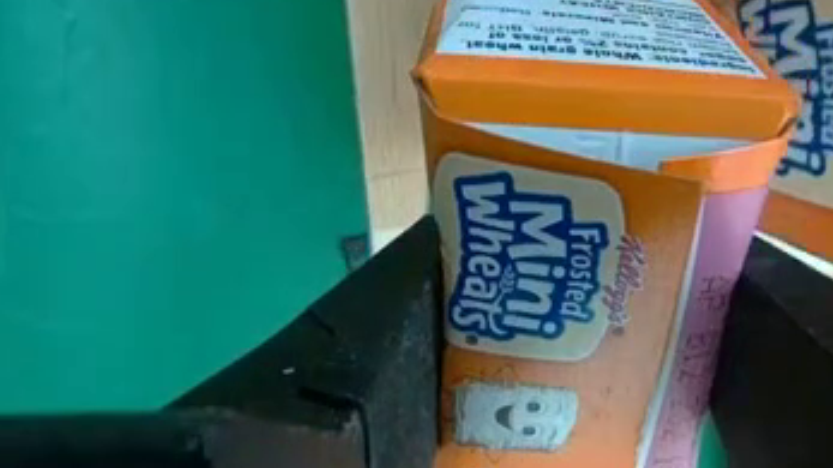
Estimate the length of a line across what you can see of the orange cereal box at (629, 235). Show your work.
True size ~ 3.4 cm
Edge pixels: (440, 235), (750, 235)
Size in pixels = 750 - 440 = 310 px
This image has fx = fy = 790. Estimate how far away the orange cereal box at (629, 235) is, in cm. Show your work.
Depth = focal length * true size / size in pixels = 790 * 3.4 / 310 = 8.7 cm
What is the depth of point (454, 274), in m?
0.086
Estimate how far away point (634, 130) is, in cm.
8.0
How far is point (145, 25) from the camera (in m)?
0.336
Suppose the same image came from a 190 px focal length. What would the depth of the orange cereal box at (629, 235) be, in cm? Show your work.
Depth = focal length * true size / size in pixels = 190 * 3.4 / 310 = 2.1 cm
